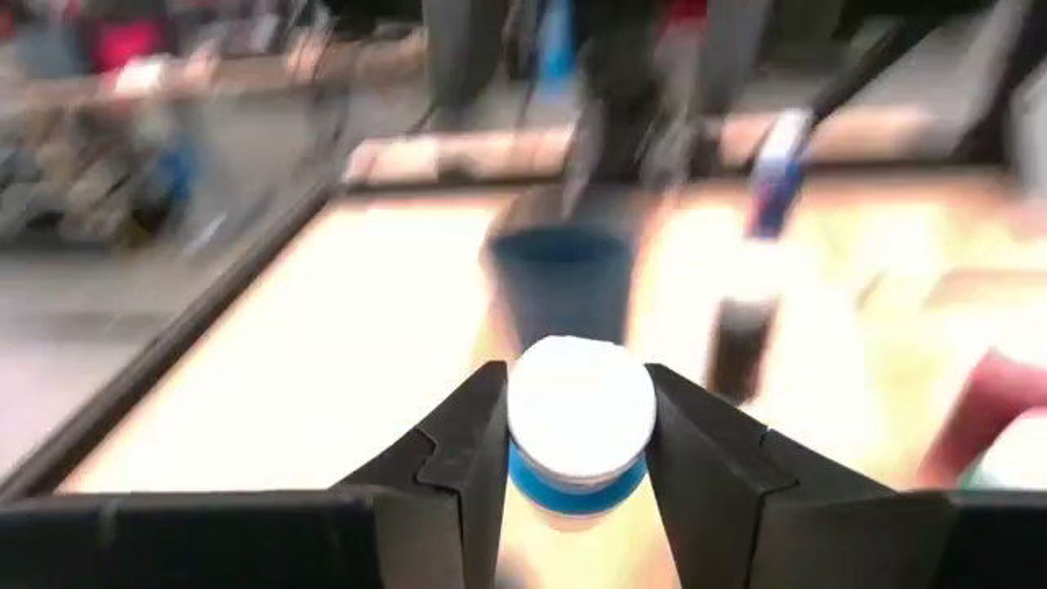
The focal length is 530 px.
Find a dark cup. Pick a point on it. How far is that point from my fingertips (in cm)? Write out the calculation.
Where the fingertips would meet: at (576, 391), depth ≈ 11.0 cm
Dark cup: at (561, 247), depth ≈ 31.2 cm
Ahead = object depth - fingertip depth = 31.2 - 11.0 = 20.2 cm
Right of the fingertips ≈ 1.0 cm
Down from the fingertips ≈ -4.9 cm
Total distance = √(ahead² + right² + down²) = √(20.2² + 1.0² + (-4.9)²) = 20.8 cm
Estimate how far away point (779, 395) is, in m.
0.347
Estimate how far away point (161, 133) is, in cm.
257.1
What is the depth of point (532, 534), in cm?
28.7
